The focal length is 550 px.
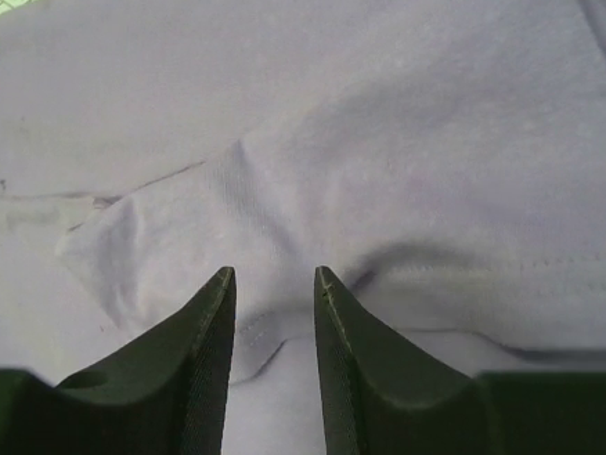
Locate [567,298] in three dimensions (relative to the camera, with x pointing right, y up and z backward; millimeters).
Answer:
(61, -16, -129)

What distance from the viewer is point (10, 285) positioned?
0.306 meters

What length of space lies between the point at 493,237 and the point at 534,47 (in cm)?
4.8

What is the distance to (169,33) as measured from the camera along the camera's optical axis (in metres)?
0.229

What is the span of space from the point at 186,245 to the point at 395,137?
0.089 metres

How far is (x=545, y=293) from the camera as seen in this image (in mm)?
132

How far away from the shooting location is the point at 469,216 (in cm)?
14.9

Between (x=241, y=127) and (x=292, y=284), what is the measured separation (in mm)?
65

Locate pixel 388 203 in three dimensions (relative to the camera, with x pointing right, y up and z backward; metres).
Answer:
(0.026, 0.007, -0.166)

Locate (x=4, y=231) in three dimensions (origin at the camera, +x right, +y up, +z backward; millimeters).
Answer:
(-173, -2, -306)

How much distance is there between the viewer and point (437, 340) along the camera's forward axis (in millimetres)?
163

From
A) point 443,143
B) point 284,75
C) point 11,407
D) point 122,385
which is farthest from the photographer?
point 284,75

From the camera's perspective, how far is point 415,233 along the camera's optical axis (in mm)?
156

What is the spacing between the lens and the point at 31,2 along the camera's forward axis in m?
0.293

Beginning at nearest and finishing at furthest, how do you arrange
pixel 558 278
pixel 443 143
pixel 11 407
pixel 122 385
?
1. pixel 11 407
2. pixel 122 385
3. pixel 558 278
4. pixel 443 143

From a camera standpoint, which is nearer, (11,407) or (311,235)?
(11,407)

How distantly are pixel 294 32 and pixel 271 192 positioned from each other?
59mm

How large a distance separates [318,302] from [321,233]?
0.053m

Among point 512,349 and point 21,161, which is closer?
point 512,349

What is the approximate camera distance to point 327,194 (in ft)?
0.591

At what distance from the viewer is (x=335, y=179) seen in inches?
7.01

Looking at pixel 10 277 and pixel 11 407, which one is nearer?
pixel 11 407

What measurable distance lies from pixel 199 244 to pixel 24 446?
0.169m
